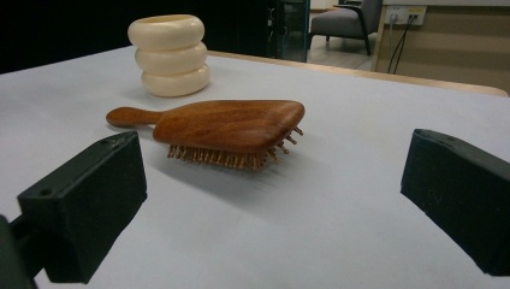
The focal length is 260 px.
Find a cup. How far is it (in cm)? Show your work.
Pixel: (168, 54)
Endpoints: (136, 60), (206, 51)
Apparent size = √((206 - 136)² + (60 - 51)²) = 71 px
Physical size ≈ 9.7 cm
Depth = focal length × physical size / apparent size = 260 × 9.7 / 71 = 35.5 cm
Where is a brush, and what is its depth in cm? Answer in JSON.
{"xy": [232, 128], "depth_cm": 19.1}
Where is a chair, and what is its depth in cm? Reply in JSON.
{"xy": [342, 19], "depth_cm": 306.0}
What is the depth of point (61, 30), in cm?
112.3
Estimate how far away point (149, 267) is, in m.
0.152
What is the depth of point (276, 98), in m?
0.358
